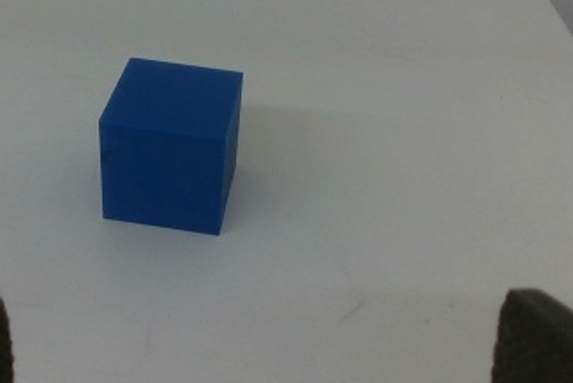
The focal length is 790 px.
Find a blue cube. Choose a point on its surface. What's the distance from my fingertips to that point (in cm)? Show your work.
Where the fingertips would meet: pixel (252, 348), depth ~ 11.9 cm
Blue cube: pixel (170, 117), depth ~ 30.5 cm
Ahead = object depth - fingertip depth = 30.5 - 11.9 = 18.6 cm
Right of the fingertips ~ -2.0 cm
Down from the fingertips ~ -3.8 cm
Total distance = sqrt(ahead**2 + right**2 + down**2) = sqrt(18.6**2 + (-2.0)**2 + (-3.8)**2) = 19.1 cm
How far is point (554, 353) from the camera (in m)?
0.098
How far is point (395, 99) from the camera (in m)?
0.419
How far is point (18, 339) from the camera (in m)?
0.277
